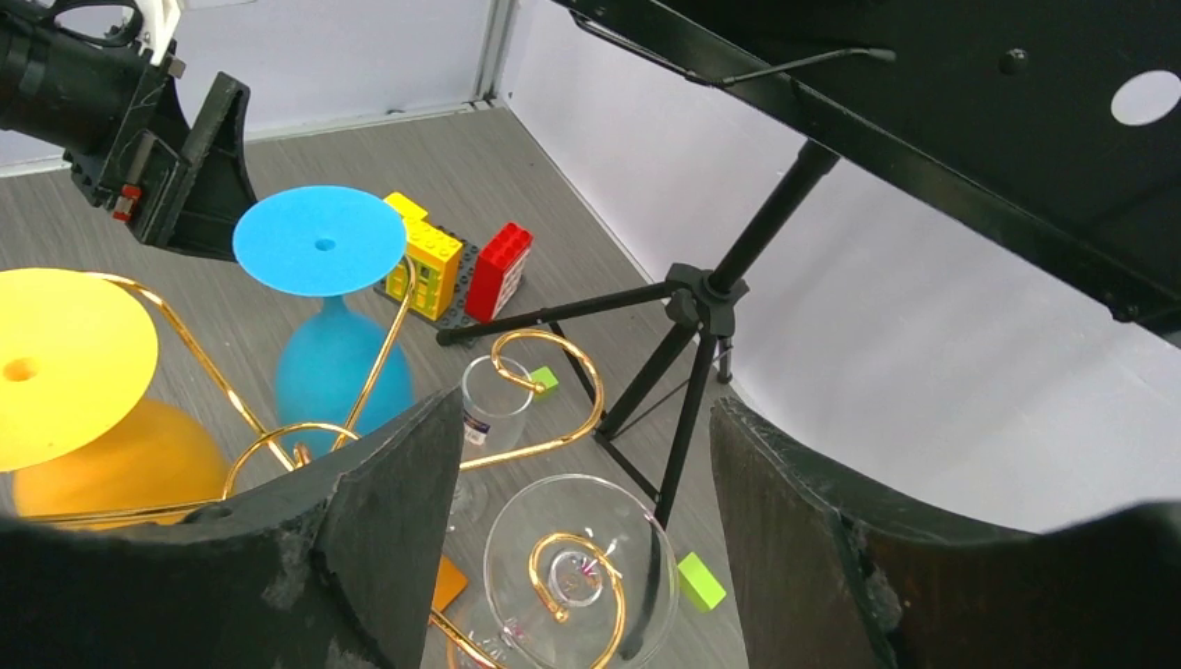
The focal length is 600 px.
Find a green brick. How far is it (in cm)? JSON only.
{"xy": [702, 588], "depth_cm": 57.0}
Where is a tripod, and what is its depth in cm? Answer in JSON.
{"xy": [702, 291], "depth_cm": 43.9}
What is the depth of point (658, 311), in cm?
79.3
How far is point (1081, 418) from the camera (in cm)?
50.6
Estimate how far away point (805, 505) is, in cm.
8.3
